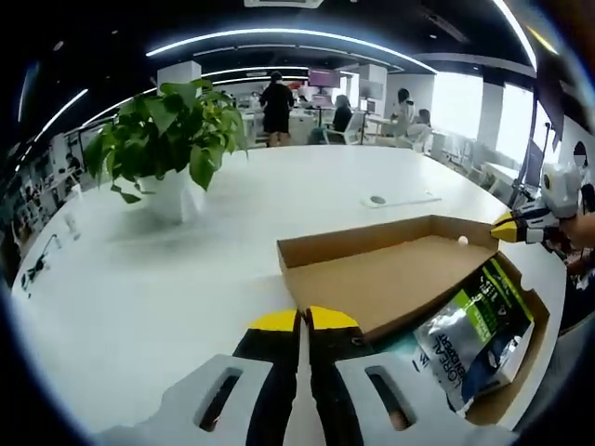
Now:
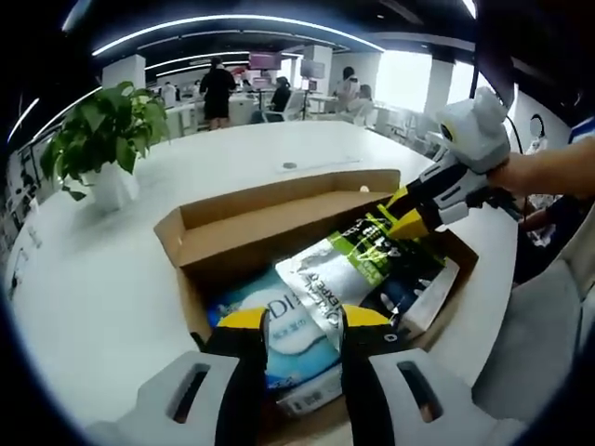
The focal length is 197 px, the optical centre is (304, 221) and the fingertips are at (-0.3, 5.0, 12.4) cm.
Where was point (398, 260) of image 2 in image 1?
[503, 318]
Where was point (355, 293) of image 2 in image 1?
[471, 351]
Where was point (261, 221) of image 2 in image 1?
[374, 267]
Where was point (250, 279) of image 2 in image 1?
[386, 342]
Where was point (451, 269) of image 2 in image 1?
[531, 326]
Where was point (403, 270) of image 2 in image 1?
[505, 328]
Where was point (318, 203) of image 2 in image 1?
[423, 253]
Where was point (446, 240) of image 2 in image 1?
[532, 298]
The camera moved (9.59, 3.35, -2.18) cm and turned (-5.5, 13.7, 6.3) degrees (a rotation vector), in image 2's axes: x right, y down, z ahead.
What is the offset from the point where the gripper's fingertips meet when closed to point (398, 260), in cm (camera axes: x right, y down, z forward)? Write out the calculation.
Same point in image 1: (503, 318)
Lens distortion: too large to triangulate
Depth by eye ≈ 19.0 cm
Right of the camera ≈ 10.0 cm
Down from the camera ≈ 4.2 cm
From the fingertips = (right, down, depth) - fingertips = (10.0, 4.2, 19.0) - (-0.3, 5.0, 12.4) = (10.3, -0.8, 6.6) cm
Would the fingertips close on that exact spot? no
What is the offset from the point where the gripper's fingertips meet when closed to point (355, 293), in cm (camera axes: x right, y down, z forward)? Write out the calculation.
Same point in image 1: (471, 351)
Lens distortion: too large to triangulate
Depth by eye ≈ 17.3 cm
Right of the camera ≈ 4.8 cm
Down from the camera ≈ 6.8 cm
From the fingertips = (right, down, depth) - fingertips = (4.8, 6.8, 17.3) - (-0.3, 5.0, 12.4) = (5.1, 1.8, 4.9) cm
Would the fingertips close on that exact spot? no
